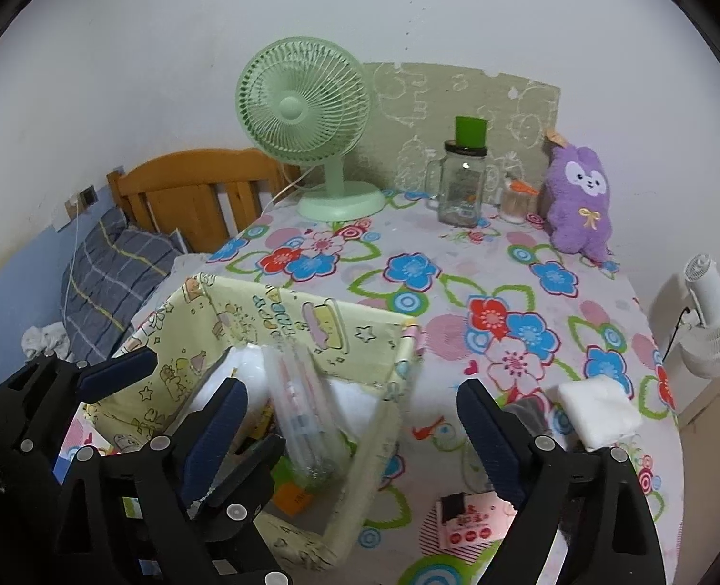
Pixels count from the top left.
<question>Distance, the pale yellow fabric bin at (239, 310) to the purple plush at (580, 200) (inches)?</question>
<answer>About 20.8 inches, straight-line.</answer>
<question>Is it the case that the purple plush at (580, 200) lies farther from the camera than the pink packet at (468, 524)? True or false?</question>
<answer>True.</answer>
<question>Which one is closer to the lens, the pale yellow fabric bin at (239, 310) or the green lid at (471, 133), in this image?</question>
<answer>The pale yellow fabric bin, it seems.</answer>
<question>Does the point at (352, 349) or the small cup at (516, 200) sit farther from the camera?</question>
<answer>The small cup at (516, 200), by depth.</answer>
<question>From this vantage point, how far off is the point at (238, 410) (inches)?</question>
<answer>Somewhere near 3.8 inches.</answer>
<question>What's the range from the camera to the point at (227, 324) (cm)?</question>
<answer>The camera is 25.6 centimeters from the point at (227, 324).</answer>
